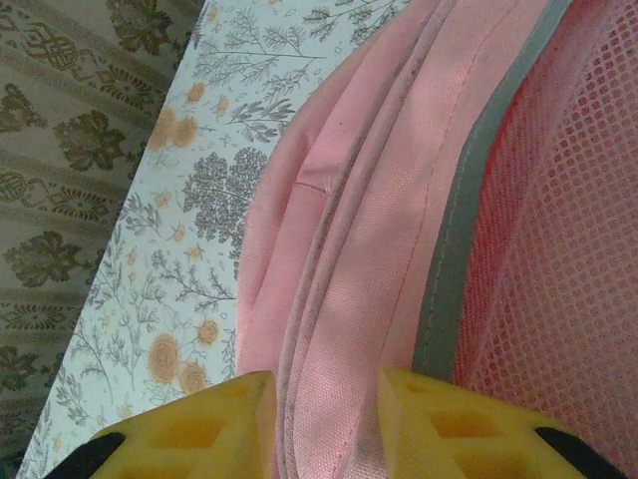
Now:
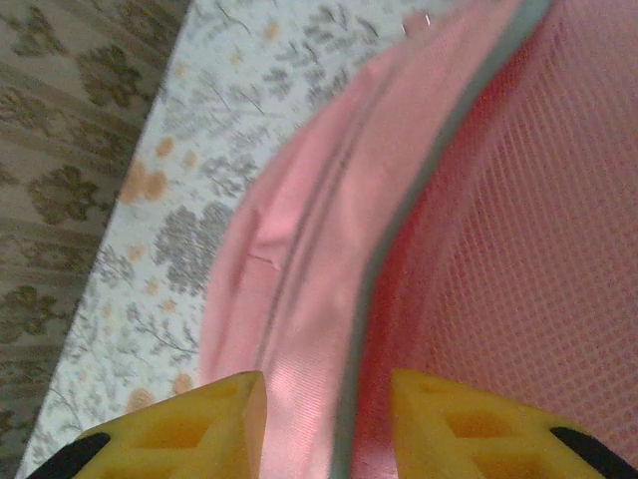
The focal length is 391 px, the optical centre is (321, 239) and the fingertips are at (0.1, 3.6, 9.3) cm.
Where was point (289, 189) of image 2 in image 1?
[344, 111]
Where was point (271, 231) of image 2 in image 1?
[321, 156]
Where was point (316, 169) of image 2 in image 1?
[376, 87]
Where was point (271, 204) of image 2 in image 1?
[322, 128]
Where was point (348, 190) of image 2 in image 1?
[422, 95]
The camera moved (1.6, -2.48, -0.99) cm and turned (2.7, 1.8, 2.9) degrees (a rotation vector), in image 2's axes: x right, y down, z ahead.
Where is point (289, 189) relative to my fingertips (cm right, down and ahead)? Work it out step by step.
Match in image 1: (344, 111)
Lens distortion: small
Corrected for the turn = (344, 111) rotated by (-2.7, -1.8, -2.9) degrees = (326, 131)
Disparity in y = 131 - 189 = -58 px
Pixels from centre = 131 - 239 = -108 px
Depth = (focal length · move down - pixels from centre · move ahead) / disparity = (391 · (-2.48) - (-108) · (-0.99)) / (-58) = (-969.68 - 106.92) / (-58) = -1076.6 / (-58) = 18.6 cm
Right of the camera = (x - centre x) · depth / focal length = (289 - 321) · 18.6 / 391 = -1.5 cm
Down from the camera = (y - centre y) · depth / focal length = (189 - 239) · 18.6 / 391 = -2.4 cm
From the fingertips = (right, down, depth) - fingertips = (-1.5, -2.4, 18.6) - (0.1, 3.6, 9.3) = (-1.6, -6.0, 9.3) cm
Between the fingers? no
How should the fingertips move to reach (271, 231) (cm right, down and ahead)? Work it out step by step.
Match in image 1: (321, 156)
Lens distortion: small
Corrected for the turn = (321, 156) rotated by (-2.7, -1.8, -2.9) degrees = (305, 175)
Disparity in y = 175 - 231 = -56 px
Pixels from centre = 175 - 239 = -64 px
Depth = (focal length · move down - pixels from centre · move ahead) / disparity = (391 · (-2.48) - (-64) · (-0.99)) / (-56) = (-969.68 - 63.36) / (-56) = -1033.04 / (-56) = 18.4 cm
Right of the camera = (x - centre x) · depth / focal length = (271 - 321) · 18.4 / 391 = -2.4 cm
Down from the camera = (y - centre y) · depth / focal length = (231 - 239) · 18.4 / 391 = -0.4 cm
From the fingertips = (right, down, depth) - fingertips = (-2.4, -0.4, 18.4) - (0.1, 3.6, 9.3) = (-2.5, -4.0, 9.1) cm
Between the fingers? no
